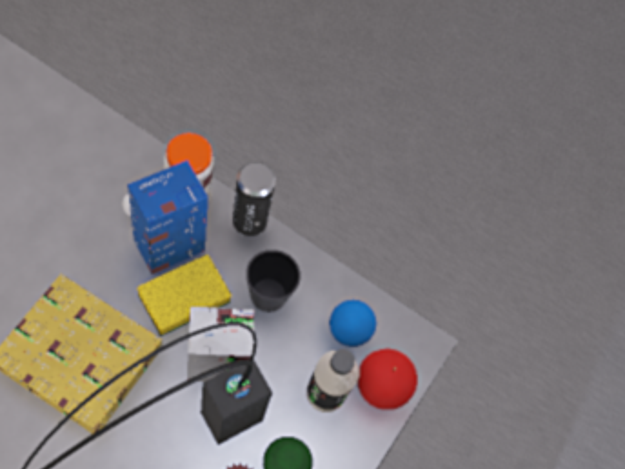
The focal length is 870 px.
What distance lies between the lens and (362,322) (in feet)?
3.90

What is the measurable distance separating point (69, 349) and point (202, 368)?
180mm

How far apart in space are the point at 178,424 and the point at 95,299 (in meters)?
0.20

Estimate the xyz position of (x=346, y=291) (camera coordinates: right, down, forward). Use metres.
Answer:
(0.049, 0.084, 1.277)

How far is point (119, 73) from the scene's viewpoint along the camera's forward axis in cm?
216.1

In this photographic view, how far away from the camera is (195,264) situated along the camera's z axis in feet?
4.05

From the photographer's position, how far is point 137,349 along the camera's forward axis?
3.799ft

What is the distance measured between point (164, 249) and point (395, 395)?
0.37 metres

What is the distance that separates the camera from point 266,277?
1.26 meters

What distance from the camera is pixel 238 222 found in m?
1.26

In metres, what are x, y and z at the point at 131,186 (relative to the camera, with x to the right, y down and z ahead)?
(-0.233, -0.062, 1.116)

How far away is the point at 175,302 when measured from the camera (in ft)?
3.95

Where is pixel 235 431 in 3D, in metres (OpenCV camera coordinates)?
(-0.101, 0.258, 1.130)

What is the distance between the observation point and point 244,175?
1186 millimetres

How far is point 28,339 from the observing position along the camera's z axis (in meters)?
1.14
